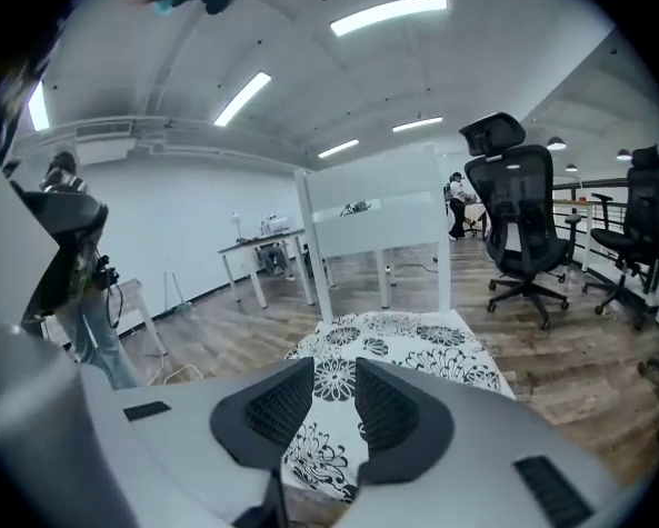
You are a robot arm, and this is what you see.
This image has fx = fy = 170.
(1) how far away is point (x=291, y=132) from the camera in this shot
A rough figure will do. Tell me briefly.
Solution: The depth is 13ft.
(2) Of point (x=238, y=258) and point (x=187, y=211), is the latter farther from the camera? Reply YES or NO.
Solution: NO
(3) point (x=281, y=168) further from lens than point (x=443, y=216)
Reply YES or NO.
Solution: YES
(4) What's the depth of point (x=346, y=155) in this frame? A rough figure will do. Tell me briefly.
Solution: Close to 16ft.
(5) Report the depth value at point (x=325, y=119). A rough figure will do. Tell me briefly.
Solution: 12ft from the camera.
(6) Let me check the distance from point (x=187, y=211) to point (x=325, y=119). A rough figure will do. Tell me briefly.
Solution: 13ft or so.
